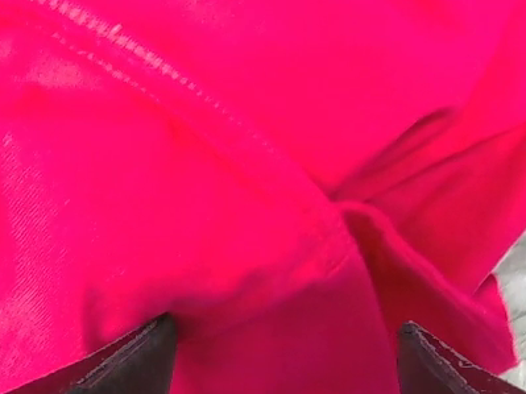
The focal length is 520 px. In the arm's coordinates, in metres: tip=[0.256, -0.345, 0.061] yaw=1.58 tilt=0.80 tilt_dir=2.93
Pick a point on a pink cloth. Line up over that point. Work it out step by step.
Pink cloth: at (214, 149)
Going straight down, the gripper lands at: (282, 328)
Offset right in the picture ≈ -0.020 m
Offset up in the picture ≈ 0.052 m
Picture right, in the arm's axes = (cos(yaw), sin(yaw)) = (cos(1.58), sin(1.58)) = (-0.009, 1.000)
Picture up, in the arm's axes = (-sin(yaw), cos(yaw)) = (-1.000, -0.009)
Move = offset right * picture right + offset up * picture up = -0.020 * (-0.009, 1.000) + 0.052 * (-1.000, -0.009) = (-0.052, -0.020) m
New position = tip + move = (0.256, -0.345) + (-0.052, -0.020) = (0.204, -0.365) m
Length of the move = sqrt((-0.052)^2 + (-0.020)^2) = 0.056 m
Lined up to begin with (within 0.02 m)? 0.056 >= 0.02, so no
